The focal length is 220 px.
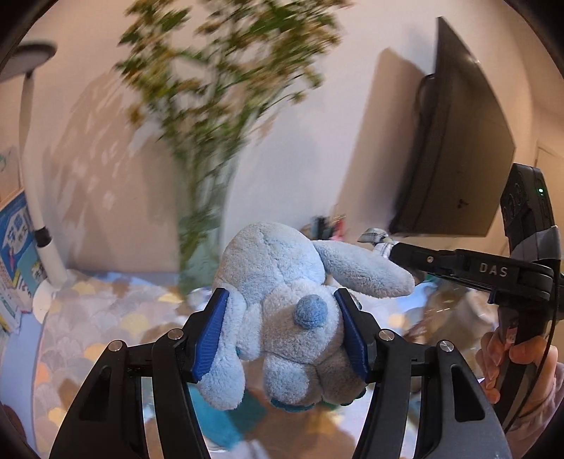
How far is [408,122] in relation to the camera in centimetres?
39.9

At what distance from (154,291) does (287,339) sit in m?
0.368

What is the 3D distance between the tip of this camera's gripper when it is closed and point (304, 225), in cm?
34.2

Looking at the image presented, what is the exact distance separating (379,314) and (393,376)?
43.4 centimetres

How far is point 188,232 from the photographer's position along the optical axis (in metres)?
0.314

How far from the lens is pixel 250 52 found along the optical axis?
19.0cm

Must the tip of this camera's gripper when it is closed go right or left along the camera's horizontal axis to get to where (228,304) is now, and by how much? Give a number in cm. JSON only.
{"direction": "left", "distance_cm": 2.5}

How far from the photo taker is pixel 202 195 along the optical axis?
0.941ft

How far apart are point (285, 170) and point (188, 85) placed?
0.762 ft

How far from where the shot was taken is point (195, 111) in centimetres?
21.3

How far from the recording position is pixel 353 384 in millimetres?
73

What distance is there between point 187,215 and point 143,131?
6.32 inches

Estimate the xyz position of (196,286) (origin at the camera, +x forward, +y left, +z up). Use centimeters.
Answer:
(35.7, 14.8, -9.1)

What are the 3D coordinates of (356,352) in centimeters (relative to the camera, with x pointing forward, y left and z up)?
(7.2, -3.0, -4.6)

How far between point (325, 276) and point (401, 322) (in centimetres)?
41.7

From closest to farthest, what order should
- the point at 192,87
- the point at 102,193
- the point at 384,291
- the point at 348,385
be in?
the point at 348,385, the point at 384,291, the point at 192,87, the point at 102,193

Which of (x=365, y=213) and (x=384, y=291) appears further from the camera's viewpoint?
(x=365, y=213)

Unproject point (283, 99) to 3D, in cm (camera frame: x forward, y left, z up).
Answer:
(30.9, -0.6, 22.6)

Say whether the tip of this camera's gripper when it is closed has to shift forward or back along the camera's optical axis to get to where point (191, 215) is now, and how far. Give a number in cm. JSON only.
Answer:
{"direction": "forward", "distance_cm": 16.7}

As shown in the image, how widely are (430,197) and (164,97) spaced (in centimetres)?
53.4

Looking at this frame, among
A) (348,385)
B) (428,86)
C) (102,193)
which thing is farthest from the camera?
(428,86)

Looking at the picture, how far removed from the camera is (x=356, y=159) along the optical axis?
1.359ft

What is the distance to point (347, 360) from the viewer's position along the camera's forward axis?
0.259 ft

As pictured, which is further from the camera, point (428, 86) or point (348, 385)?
point (428, 86)

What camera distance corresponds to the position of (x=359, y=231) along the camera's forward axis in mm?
532

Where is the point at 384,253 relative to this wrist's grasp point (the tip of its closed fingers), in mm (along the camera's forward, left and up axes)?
(38, -90, 20)
